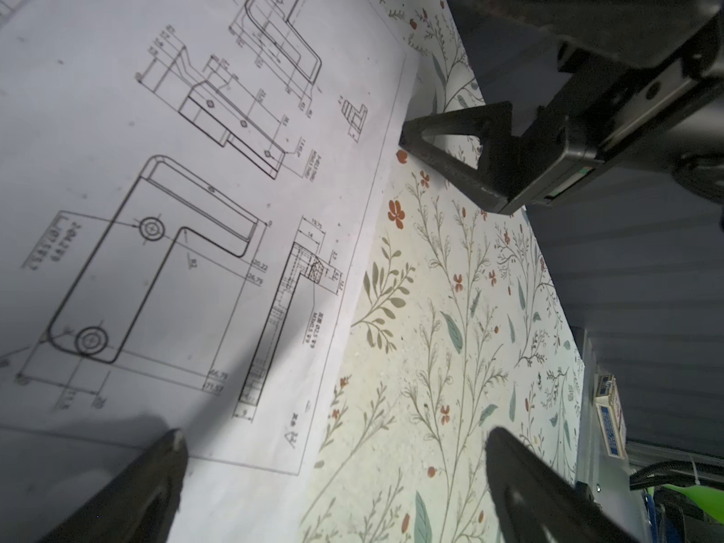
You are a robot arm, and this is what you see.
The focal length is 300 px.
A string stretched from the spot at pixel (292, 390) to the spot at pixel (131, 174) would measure 3.7 in.
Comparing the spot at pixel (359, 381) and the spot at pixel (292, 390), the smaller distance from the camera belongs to the spot at pixel (292, 390).
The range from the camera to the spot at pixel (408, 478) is 6.7 in.
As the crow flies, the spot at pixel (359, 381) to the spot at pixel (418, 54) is 8.8 in.
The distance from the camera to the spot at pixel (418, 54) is 9.3 in.
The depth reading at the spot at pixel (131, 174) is 3.6 in.
